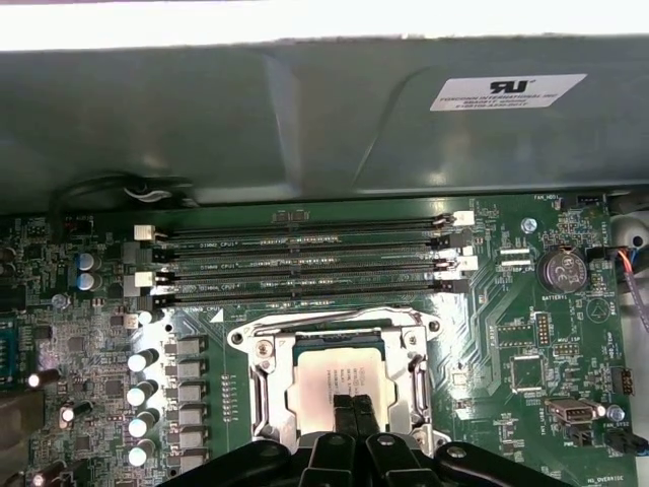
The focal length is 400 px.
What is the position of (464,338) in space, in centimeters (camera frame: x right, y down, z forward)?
(6.9, 4.3, 19.4)

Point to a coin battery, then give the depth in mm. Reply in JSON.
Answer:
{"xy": [560, 268], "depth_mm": 193}

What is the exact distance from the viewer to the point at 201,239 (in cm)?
19.1

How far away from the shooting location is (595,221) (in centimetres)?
20.3

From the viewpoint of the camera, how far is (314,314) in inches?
7.48

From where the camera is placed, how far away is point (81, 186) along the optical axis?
14.6 cm

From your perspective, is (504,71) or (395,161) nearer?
(504,71)

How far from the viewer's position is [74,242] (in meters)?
0.19

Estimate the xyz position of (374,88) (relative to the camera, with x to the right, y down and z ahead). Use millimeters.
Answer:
(11, -35, 88)

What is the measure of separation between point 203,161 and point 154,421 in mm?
123

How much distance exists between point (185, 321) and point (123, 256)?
0.140 feet

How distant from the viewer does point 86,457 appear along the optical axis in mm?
182

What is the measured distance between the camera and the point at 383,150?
132mm

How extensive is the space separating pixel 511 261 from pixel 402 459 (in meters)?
0.13

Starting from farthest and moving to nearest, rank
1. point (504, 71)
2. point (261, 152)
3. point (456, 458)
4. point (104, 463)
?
point (104, 463) > point (261, 152) > point (456, 458) > point (504, 71)

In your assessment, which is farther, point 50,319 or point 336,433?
point 50,319

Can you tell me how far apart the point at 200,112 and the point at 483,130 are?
0.258ft

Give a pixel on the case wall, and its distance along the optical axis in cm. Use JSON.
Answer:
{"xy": [305, 113], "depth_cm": 10.0}

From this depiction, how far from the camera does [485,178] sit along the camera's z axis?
175 millimetres

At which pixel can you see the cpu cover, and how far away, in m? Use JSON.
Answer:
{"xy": [266, 390], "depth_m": 0.183}
